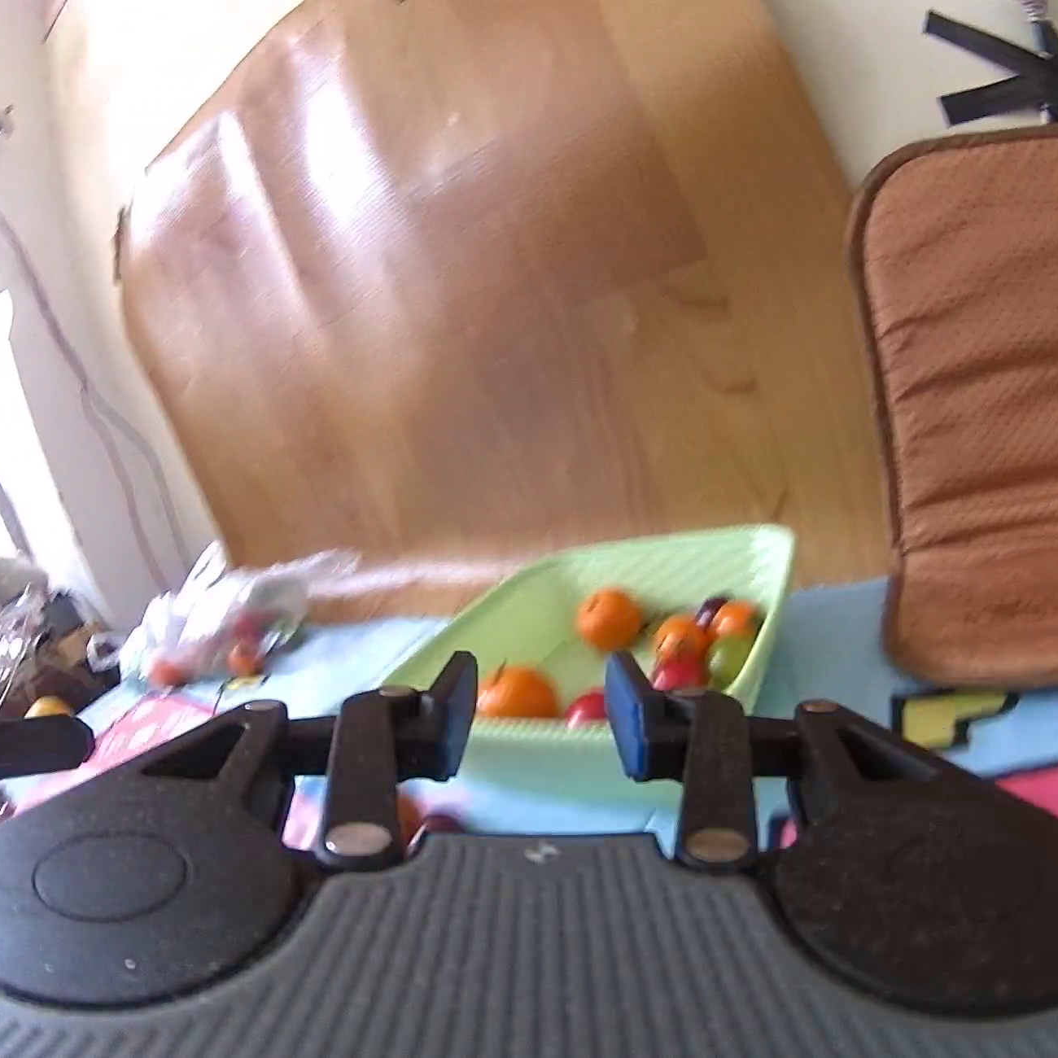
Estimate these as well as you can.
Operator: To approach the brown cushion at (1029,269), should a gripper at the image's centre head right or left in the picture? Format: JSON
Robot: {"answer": "right"}
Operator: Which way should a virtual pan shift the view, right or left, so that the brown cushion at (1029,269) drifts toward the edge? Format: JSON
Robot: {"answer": "left"}
